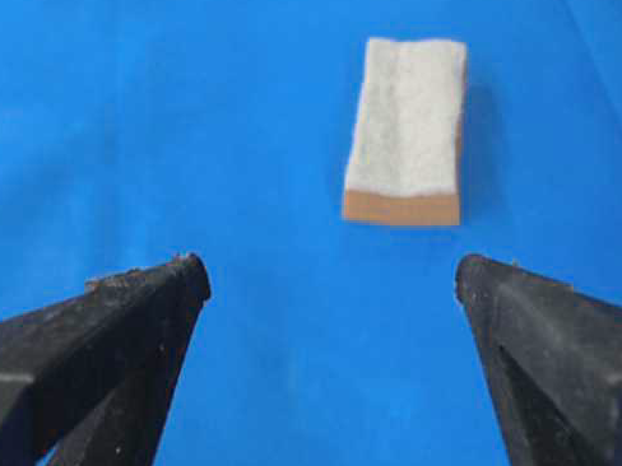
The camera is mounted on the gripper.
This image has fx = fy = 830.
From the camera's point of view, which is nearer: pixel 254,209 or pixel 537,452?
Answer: pixel 537,452
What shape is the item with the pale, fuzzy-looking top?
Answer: It is a rectangular block.
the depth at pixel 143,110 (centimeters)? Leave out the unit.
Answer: 48.2
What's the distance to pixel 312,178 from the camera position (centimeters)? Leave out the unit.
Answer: 43.9
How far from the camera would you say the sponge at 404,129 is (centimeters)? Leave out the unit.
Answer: 42.0
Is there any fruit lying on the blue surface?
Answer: No, there is no fruit on the blue surface.
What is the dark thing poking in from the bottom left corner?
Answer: A gripper finger
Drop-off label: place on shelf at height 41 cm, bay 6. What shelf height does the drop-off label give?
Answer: The label gives a shelf height of 41 cm.
